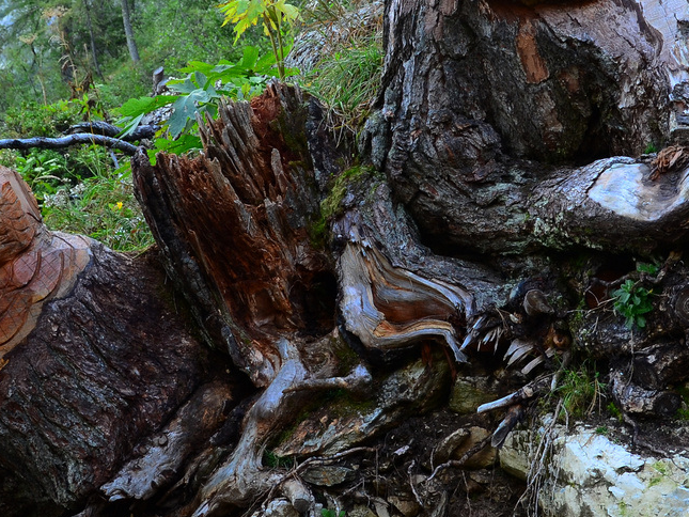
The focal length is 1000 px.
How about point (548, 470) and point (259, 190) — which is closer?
point (548, 470)

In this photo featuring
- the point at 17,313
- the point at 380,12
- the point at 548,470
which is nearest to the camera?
the point at 548,470

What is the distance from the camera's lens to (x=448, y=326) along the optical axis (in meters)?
3.53

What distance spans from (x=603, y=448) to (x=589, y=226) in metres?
0.70

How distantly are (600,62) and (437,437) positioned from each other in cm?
145

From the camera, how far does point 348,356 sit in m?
3.73

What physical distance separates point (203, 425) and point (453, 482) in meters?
1.00

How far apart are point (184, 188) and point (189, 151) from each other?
391 mm

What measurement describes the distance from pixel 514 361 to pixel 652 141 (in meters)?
0.89

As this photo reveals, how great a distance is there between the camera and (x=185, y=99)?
4.47 metres

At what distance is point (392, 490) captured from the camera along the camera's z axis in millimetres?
3503

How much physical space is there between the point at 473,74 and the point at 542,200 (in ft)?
2.04

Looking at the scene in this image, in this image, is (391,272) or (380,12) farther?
(380,12)

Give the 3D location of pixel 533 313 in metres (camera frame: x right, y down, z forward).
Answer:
(0.65, 0.19, 3.41)

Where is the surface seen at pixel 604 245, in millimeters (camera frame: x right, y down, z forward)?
(846, -44, 3206)

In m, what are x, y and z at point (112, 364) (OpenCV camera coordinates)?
(-0.83, 0.38, 3.81)

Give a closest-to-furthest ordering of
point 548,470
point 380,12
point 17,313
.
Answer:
point 548,470 → point 17,313 → point 380,12

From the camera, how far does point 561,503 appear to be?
10.0 ft

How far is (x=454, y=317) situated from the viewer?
354 cm

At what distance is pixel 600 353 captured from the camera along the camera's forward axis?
320 centimetres

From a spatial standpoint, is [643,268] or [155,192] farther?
[155,192]

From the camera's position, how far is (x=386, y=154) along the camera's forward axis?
387 centimetres

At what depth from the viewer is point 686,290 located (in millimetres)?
3030
